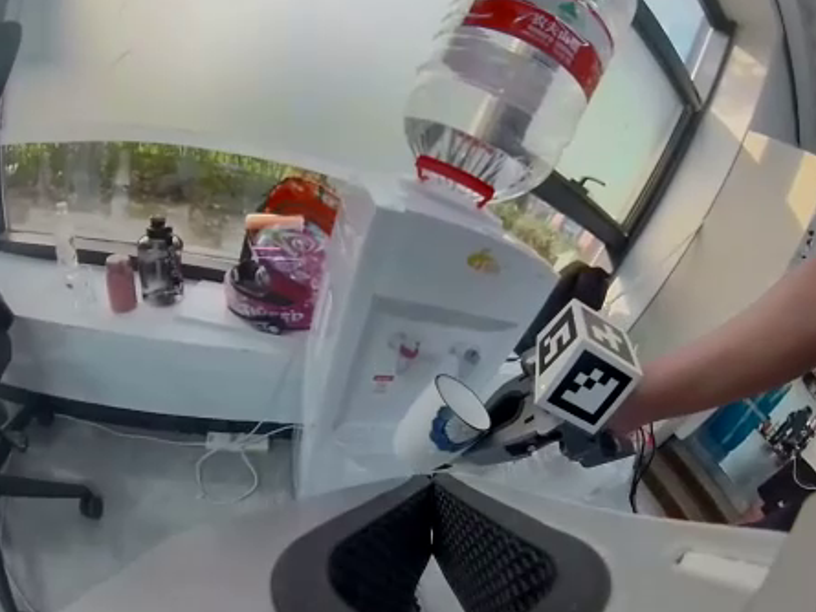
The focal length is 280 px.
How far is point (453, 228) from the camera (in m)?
0.294
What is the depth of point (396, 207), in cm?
26.5
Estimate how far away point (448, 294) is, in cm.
34.8
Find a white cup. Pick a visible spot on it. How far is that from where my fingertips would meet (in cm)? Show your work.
Where the fingertips would meet: pixel (452, 461), depth ≈ 11.0 cm
White cup: pixel (448, 418), depth ≈ 24.9 cm
Forward = object depth - fingertip depth = 24.9 - 11.0 = 13.9 cm
Right of the fingertips ≈ 0.6 cm
Down from the fingertips ≈ 2.5 cm
Total distance = √(forward² + right² + down²) = √(13.9² + 0.6² + 2.5²) = 14.1 cm
